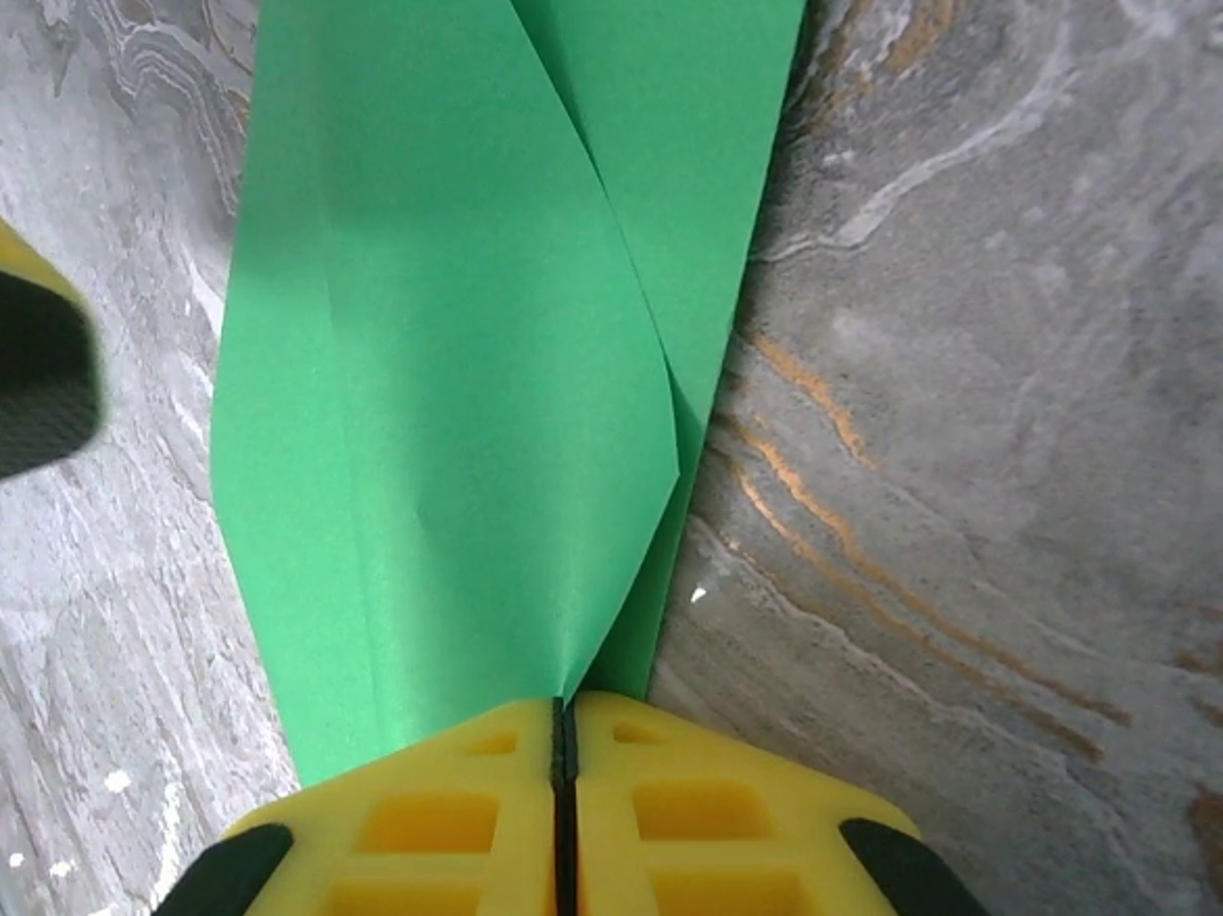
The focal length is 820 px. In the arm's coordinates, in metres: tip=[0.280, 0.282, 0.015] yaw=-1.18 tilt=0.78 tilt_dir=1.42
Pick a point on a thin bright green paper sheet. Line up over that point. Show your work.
Thin bright green paper sheet: at (510, 134)
Where the gripper would land: (585, 725)
Offset right in the picture ≈ -0.003 m
Offset up in the picture ≈ 0.067 m
Picture right, in the arm's axes = (cos(yaw), sin(yaw)) = (cos(-1.18), sin(-1.18)) = (0.381, -0.925)
Picture up, in the arm's axes = (-sin(yaw), cos(yaw)) = (0.925, 0.381)
Move = offset right · picture right + offset up · picture up = -0.003 · (0.381, -0.925) + 0.067 · (0.925, 0.381) = (0.061, 0.028) m
Goal = tip + move = (0.280, 0.282) + (0.061, 0.028) = (0.341, 0.310) m
Distance to move = √(0.061² + 0.028²) = 0.067 m
Already lined up (within 0.02 m)? 0.067 ≥ 0.02, so no
